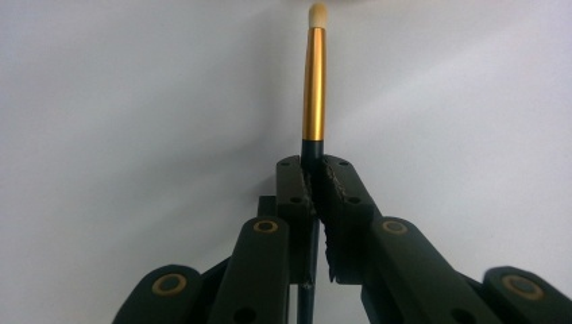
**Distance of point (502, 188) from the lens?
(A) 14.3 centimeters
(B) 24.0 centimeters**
A

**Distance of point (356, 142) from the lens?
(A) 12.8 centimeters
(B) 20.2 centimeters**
A

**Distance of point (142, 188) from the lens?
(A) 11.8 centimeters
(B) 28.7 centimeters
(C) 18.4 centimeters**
A

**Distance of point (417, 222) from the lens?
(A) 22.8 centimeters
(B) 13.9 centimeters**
B

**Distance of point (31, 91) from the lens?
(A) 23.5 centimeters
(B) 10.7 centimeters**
B

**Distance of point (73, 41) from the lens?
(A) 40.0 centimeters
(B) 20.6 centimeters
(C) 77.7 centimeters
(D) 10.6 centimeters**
D

